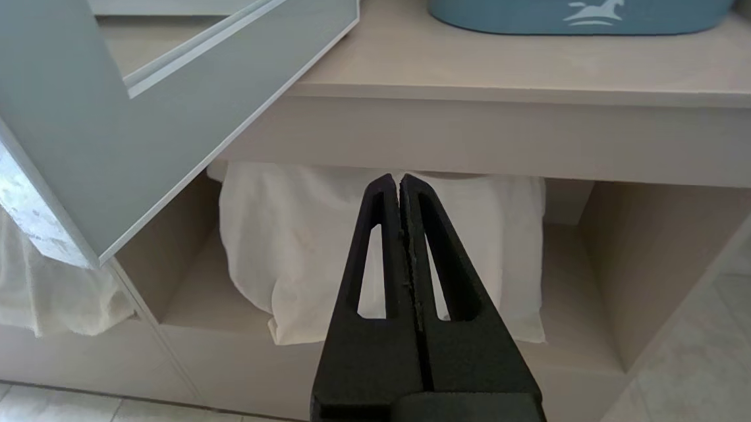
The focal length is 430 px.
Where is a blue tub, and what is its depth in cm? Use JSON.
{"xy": [529, 4], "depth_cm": 44.0}
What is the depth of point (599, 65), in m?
0.404
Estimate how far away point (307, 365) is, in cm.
82.0
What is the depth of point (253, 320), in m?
0.794
